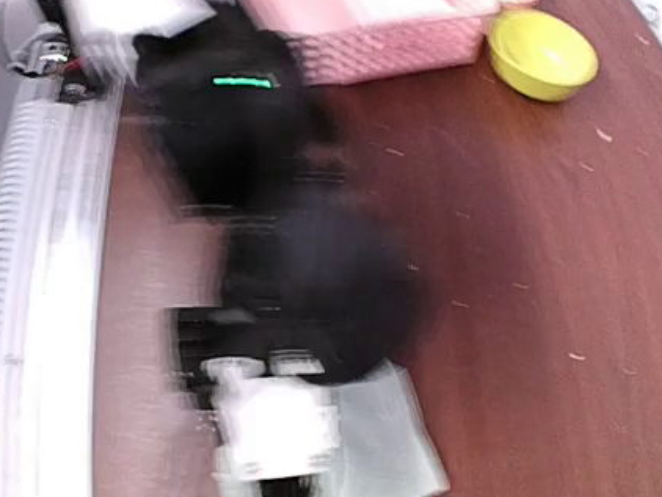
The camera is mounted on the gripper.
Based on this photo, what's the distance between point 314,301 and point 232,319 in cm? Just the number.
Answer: 9.8
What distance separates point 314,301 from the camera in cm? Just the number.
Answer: 20.2
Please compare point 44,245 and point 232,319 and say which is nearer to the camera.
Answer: point 232,319
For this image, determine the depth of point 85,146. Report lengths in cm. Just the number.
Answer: 51.3
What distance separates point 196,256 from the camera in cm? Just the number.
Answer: 45.5
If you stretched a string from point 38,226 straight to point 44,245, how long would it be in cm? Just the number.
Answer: 2.4
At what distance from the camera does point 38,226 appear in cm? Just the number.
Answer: 46.8
